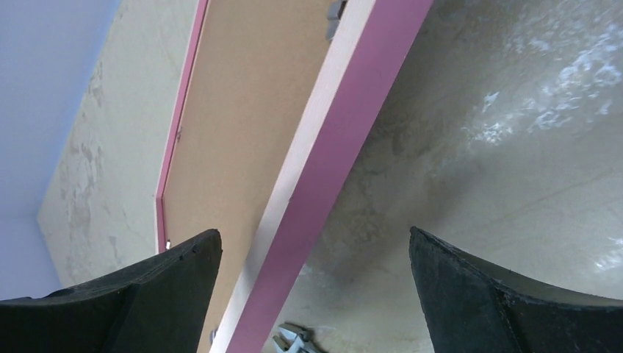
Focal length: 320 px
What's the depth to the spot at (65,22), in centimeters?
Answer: About 47.0 centimeters from the camera.
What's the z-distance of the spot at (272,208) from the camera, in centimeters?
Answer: I'd estimate 12.9 centimeters.
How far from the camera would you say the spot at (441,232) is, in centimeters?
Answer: Its depth is about 25.5 centimeters.
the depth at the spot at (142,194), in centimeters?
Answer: The depth is 50.8 centimeters.
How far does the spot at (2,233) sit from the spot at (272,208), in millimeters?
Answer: Roughly 1005 millimeters in a straight line.
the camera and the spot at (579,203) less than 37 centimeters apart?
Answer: yep
